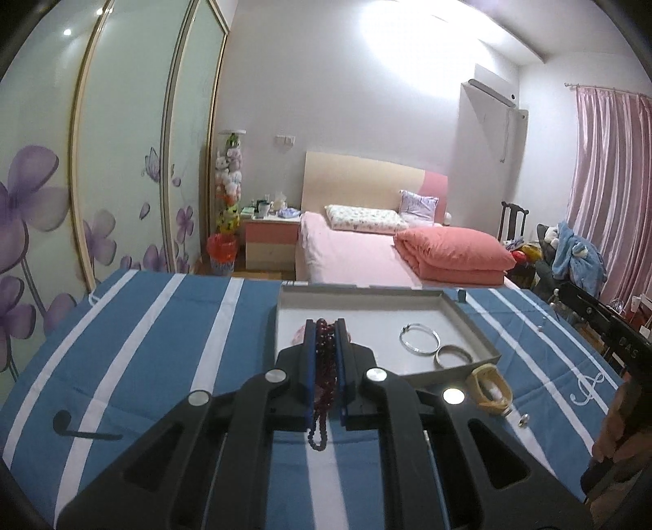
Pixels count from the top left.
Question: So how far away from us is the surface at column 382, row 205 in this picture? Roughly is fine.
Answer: Approximately 229 cm

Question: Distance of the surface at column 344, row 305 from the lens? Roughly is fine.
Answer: Approximately 44 cm

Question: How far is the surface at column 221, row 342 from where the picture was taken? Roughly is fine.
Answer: Approximately 32 cm

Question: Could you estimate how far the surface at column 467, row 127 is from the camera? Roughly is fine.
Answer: Approximately 213 cm

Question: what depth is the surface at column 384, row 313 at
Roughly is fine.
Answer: Approximately 44 cm

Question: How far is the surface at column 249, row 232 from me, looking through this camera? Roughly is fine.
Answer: Approximately 196 cm

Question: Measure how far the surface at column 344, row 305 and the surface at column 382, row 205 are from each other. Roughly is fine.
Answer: Approximately 202 cm

